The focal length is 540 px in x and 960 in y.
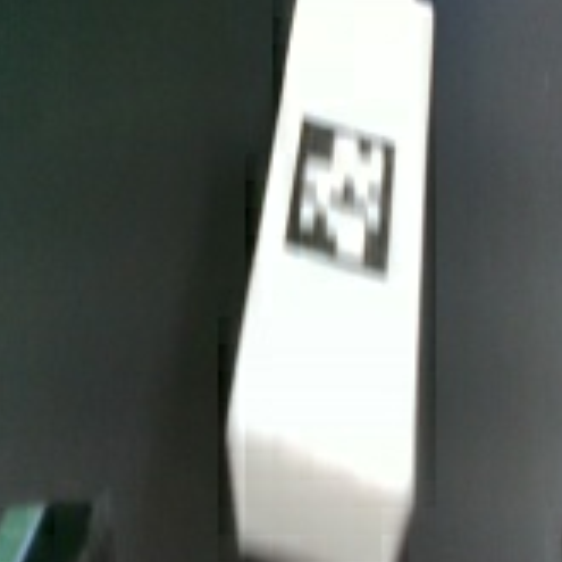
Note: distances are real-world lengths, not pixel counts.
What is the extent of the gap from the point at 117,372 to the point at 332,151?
0.058 metres

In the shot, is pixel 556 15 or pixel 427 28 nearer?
pixel 427 28

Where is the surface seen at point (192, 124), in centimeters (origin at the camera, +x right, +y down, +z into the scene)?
(-2.5, -2.4, 15.0)

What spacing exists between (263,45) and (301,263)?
7.2 centimetres

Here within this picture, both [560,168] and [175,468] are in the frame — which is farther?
[560,168]

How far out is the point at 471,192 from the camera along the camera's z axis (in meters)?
0.140

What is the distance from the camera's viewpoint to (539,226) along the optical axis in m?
0.136

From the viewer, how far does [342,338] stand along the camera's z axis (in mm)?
93

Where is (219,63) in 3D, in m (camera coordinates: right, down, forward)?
(-0.018, -0.036, 0.157)

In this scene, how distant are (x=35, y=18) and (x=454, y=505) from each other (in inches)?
5.53

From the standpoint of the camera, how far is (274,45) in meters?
0.159

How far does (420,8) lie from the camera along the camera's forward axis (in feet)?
0.389

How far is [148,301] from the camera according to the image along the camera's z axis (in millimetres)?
132

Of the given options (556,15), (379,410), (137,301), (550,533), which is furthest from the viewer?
(556,15)

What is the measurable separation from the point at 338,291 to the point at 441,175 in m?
0.059

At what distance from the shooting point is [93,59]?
15.8 centimetres

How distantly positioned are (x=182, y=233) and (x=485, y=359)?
7.6 centimetres

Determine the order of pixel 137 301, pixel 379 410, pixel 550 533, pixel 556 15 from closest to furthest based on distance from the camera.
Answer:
1. pixel 379 410
2. pixel 550 533
3. pixel 137 301
4. pixel 556 15

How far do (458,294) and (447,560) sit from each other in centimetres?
3.8

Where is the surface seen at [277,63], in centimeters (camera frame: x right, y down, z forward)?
(-0.1, -3.6, 15.7)

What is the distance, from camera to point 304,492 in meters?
0.093

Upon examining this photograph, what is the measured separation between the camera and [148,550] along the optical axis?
0.369ft

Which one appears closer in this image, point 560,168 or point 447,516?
point 447,516
